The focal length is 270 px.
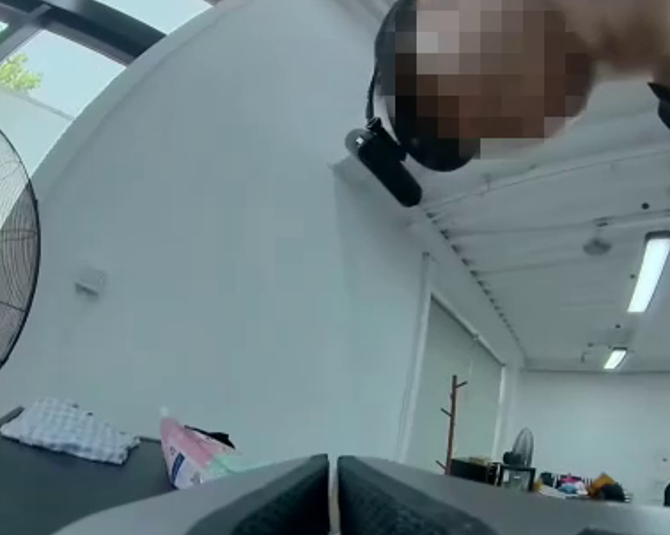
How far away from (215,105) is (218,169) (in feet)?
1.307

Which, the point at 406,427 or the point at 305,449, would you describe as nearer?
the point at 305,449

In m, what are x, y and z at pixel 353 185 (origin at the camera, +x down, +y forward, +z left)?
(-0.601, 1.949, -0.134)

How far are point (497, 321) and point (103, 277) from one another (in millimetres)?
4499

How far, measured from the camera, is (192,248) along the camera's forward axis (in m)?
1.106

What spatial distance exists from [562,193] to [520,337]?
361.7 cm

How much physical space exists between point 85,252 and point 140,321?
344 mm

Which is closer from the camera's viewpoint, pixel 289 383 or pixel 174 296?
pixel 174 296

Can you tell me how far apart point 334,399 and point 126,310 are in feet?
3.920

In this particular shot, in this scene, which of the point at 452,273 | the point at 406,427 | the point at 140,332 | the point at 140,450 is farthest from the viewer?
the point at 452,273

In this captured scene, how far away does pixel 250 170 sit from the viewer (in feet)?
4.557

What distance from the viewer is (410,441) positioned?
6.816 ft

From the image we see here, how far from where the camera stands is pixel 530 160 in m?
1.619

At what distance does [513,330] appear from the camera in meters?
4.130

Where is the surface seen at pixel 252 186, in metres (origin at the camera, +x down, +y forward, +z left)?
(-0.431, 1.379, 0.427)

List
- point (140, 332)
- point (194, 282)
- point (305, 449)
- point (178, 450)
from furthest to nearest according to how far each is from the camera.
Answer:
point (305, 449)
point (194, 282)
point (140, 332)
point (178, 450)

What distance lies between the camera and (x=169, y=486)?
0.352m

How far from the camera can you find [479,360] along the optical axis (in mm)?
3463

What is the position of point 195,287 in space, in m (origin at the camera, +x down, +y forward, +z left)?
(0.074, 1.083, 0.602)

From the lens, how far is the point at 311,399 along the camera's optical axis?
136.3cm

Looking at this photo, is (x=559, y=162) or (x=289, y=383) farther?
(x=559, y=162)

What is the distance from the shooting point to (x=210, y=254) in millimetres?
1157

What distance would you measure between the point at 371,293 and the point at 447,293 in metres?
1.290
